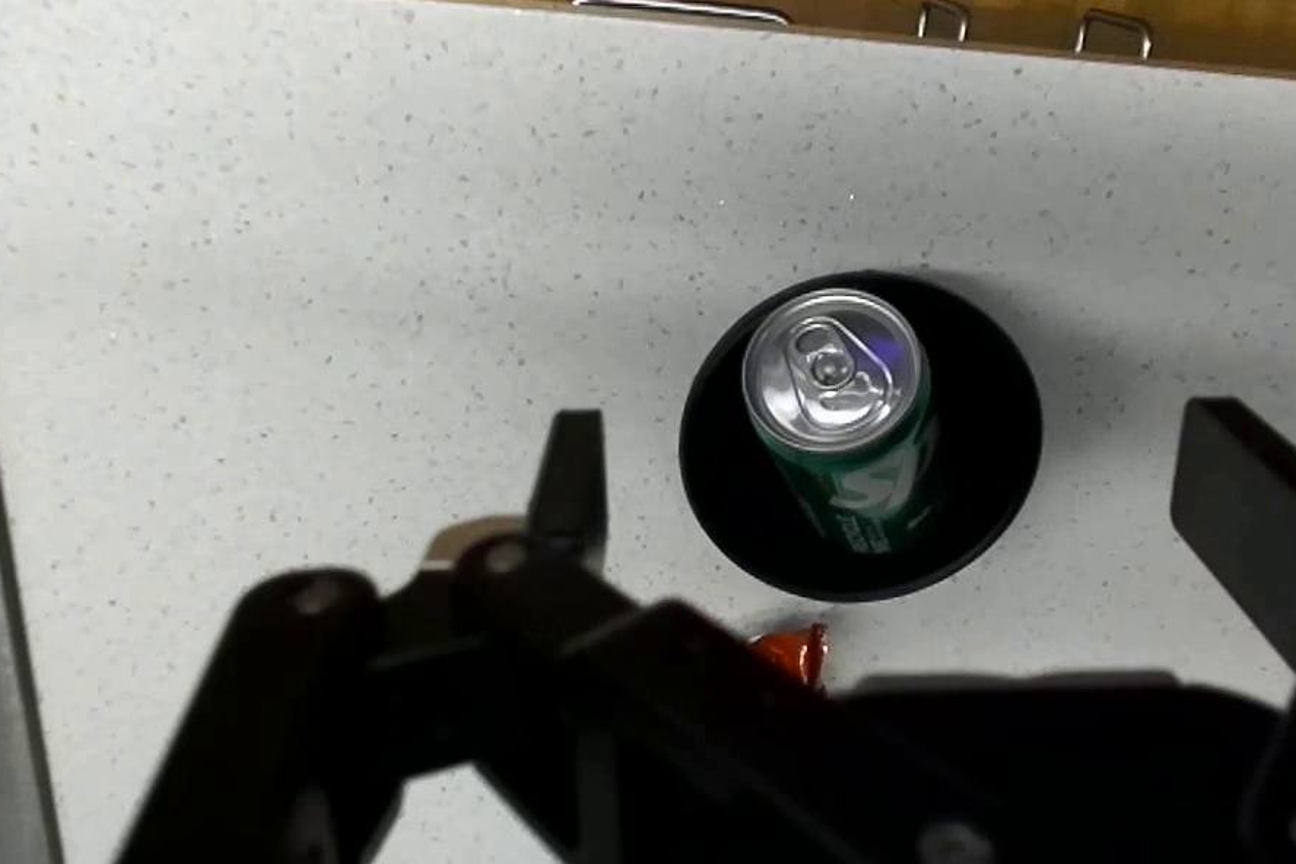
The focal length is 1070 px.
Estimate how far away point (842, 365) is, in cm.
31.9
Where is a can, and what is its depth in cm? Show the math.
Location: (834, 369)
Endpoints: (775, 459), (930, 382)
Size in the image = √((930 - 775)² + (459 - 382)²) = 173 px
Physical size ≈ 5.0 cm
Depth = focal length · physical size / size in the image = 1070 · 5.0 / 173 = 30.9 cm
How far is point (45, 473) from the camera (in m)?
0.424
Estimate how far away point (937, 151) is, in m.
0.382
